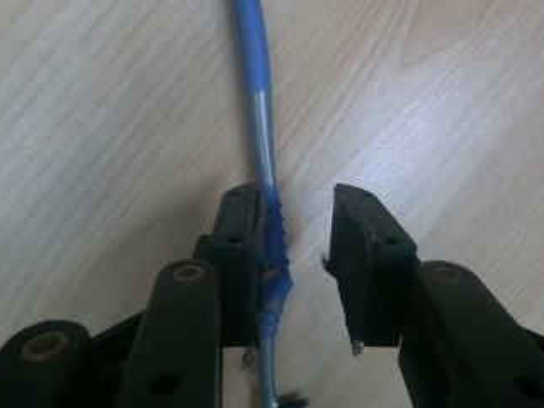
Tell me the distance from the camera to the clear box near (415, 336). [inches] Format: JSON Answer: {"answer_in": null}
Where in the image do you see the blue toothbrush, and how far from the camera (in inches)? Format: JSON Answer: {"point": [267, 128], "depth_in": 4.9}
